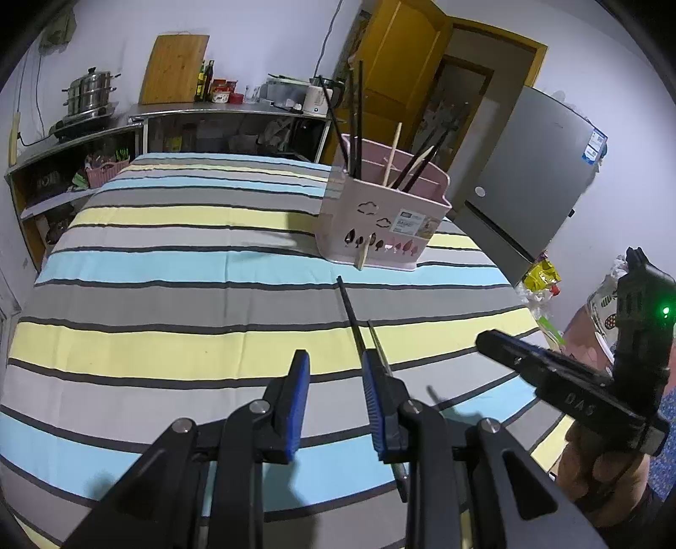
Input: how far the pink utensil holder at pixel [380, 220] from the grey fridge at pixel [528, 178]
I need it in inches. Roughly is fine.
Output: About 44 in, straight-line.
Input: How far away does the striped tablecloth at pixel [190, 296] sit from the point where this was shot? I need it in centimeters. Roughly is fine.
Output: About 22 cm from the camera.
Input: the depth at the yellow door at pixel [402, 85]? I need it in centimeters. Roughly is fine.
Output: It's roughly 142 cm from the lens.
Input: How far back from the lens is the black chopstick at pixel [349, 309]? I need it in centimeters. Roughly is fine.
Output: Roughly 27 cm from the viewpoint.
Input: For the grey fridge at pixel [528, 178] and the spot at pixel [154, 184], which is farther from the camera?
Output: Farther: the grey fridge at pixel [528, 178]
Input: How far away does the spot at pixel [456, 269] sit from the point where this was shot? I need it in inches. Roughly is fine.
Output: Approximately 16 in.
